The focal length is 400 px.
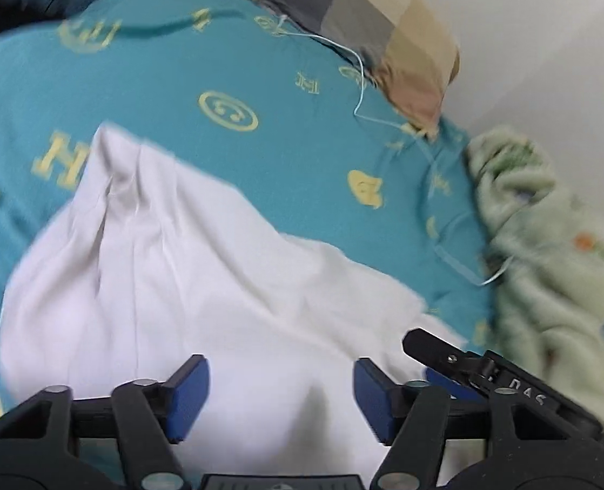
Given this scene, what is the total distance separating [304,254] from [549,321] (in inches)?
14.96

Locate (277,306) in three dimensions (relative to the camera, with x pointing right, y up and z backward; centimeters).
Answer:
(-1.5, -3.8, -24.6)

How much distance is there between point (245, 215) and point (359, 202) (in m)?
0.259

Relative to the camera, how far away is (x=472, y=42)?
1.129m

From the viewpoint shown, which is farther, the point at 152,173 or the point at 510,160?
the point at 510,160

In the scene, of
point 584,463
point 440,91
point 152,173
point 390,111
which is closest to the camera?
point 584,463

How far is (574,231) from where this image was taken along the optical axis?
574mm

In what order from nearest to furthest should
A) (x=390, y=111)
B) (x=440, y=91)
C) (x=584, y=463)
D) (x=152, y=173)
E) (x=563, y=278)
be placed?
(x=584, y=463) → (x=152, y=173) → (x=563, y=278) → (x=390, y=111) → (x=440, y=91)

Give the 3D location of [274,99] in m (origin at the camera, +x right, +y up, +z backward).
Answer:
(-0.036, 0.204, -0.535)

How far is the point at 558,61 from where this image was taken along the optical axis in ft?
3.578

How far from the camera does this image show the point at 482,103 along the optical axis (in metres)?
1.305

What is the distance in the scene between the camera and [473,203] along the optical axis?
32.68 inches

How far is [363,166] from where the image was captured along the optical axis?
582 mm

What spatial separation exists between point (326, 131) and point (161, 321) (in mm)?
445

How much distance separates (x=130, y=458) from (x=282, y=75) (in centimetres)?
61.9

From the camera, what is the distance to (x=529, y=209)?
2.196 ft

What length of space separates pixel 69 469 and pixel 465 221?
784mm

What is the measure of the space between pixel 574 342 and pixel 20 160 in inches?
23.79

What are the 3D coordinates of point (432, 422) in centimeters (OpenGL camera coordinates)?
(2.9, -3.9, -8.0)

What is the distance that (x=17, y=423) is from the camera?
67mm

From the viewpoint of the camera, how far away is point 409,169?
712 mm

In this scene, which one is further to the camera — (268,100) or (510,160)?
(510,160)
